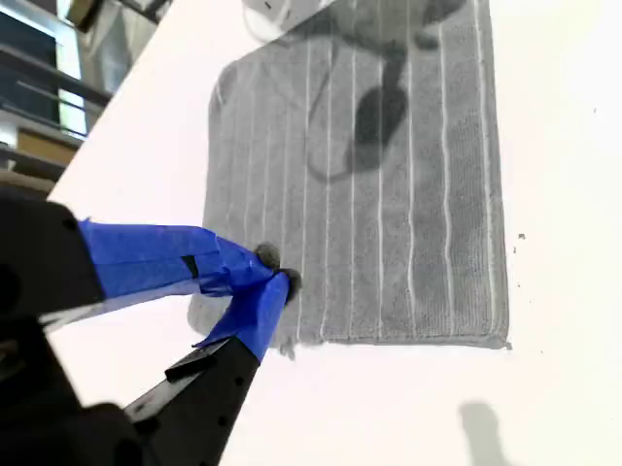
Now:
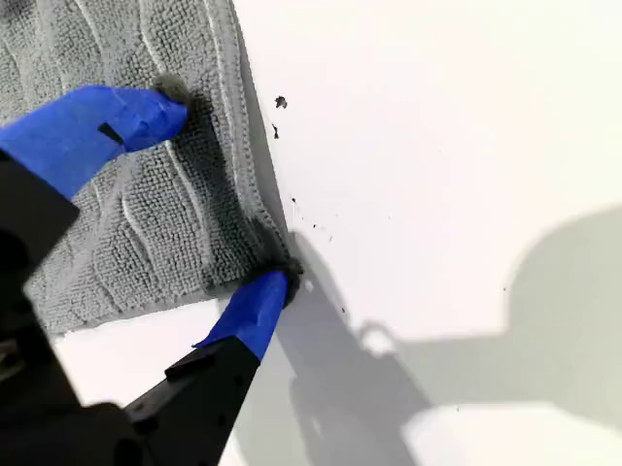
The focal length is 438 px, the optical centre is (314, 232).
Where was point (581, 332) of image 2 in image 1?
out of view
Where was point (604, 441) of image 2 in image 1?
out of view
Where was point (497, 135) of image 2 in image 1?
out of view
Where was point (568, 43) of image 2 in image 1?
out of view
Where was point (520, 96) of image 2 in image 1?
out of view
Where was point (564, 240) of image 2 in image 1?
out of view
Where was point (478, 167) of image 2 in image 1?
out of view
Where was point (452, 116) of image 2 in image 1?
out of view
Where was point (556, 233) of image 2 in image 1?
out of view
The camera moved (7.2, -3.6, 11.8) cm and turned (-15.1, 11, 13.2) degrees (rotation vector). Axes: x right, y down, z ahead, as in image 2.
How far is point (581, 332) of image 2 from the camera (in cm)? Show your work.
In image 1: out of view, so can't triangulate
Estimated depth ≈ 10.2 cm
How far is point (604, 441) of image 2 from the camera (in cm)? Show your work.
In image 1: out of view, so can't triangulate
Estimated depth ≈ 10.4 cm
